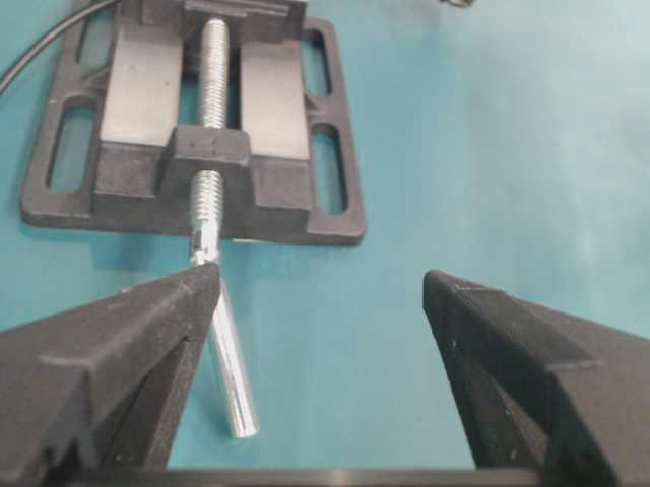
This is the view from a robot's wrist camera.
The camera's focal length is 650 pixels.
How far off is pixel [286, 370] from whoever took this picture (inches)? 11.1 inches
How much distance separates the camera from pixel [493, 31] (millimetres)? 496 millimetres
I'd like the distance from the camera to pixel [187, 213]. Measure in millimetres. 300 millimetres
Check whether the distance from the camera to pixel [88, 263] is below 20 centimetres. no
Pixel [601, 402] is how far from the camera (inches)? 3.5 inches
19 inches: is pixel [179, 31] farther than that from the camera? no
